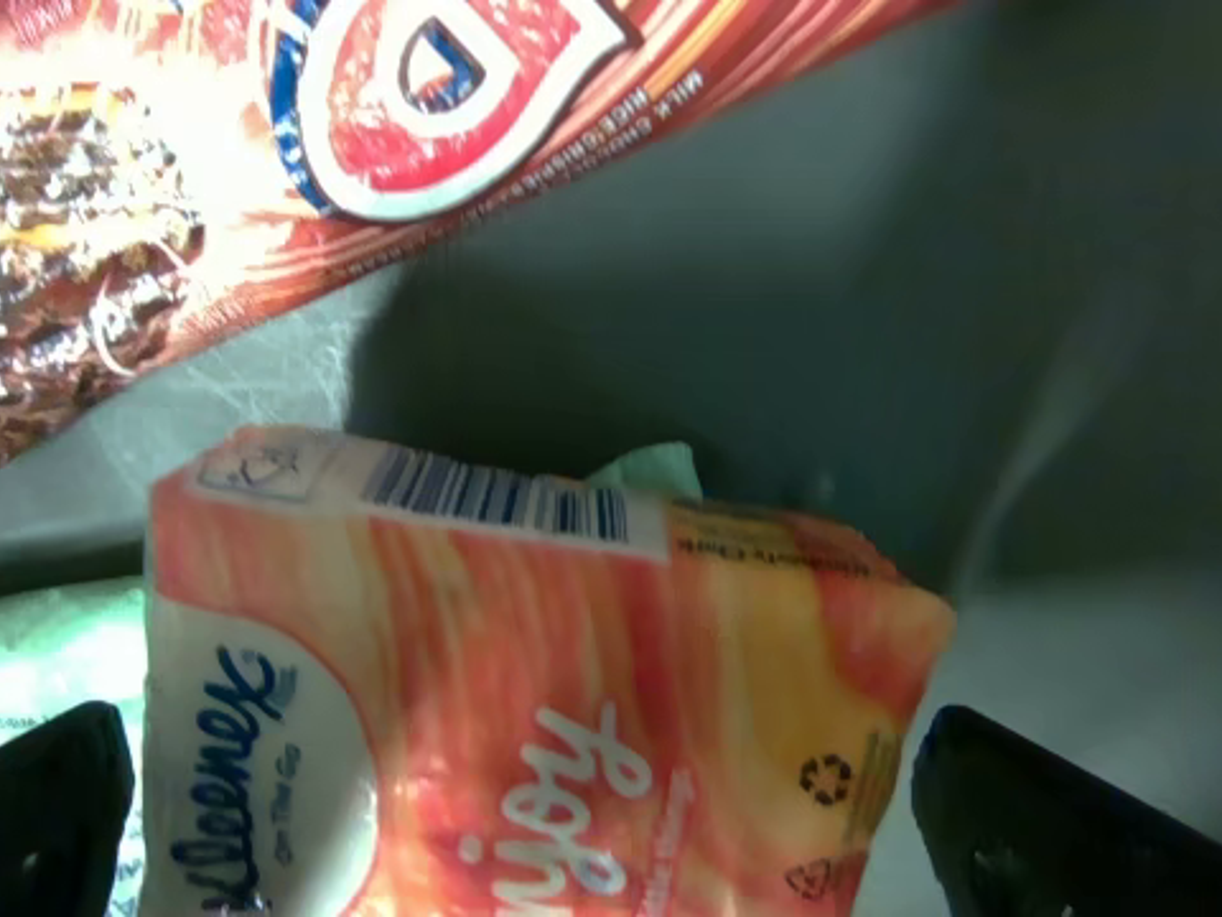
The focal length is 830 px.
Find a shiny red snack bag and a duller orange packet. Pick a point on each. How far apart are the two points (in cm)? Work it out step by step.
Shiny red snack bag: at (110, 174), depth ≈ 8.7 cm
Duller orange packet: at (535, 696), depth ≈ 7.4 cm
Gap in the image plane ≈ 6.8 cm
Depth gap = 8.7 - 7.4 = 1.3 cm
Straight-line distance = √(gap in the image plane² + depth gap²) = √(6.8² + 1.3²) = 6.9 cm
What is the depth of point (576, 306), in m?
0.10
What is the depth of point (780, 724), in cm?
7.5
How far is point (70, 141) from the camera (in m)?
0.09
